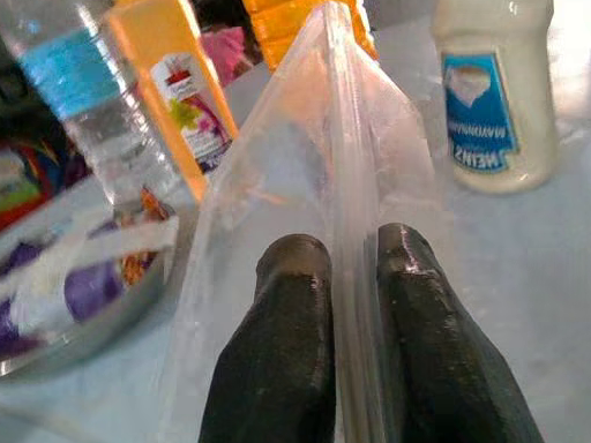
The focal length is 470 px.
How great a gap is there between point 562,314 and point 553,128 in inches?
4.29

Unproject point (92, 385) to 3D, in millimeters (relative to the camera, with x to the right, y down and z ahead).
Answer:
(-99, 80, 228)

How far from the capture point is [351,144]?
0.11 meters

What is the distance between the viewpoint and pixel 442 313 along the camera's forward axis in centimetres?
6.5

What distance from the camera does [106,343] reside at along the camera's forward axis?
0.822 ft

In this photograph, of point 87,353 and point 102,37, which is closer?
point 87,353

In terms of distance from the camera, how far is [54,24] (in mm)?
336

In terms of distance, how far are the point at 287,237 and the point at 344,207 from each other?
17 mm

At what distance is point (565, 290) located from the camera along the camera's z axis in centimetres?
18.2

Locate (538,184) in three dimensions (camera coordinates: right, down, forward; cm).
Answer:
(12.9, -2.0, 24.3)

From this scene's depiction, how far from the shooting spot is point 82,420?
21.2cm

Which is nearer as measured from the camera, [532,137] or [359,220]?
[359,220]

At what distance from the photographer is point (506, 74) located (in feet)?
0.73

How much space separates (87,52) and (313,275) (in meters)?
0.35

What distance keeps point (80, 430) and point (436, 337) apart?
0.20 meters

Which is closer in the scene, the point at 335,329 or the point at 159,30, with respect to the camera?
the point at 335,329

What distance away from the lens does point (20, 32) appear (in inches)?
12.93

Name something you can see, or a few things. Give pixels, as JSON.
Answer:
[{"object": "clear plastic bag", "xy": [316, 148]}]
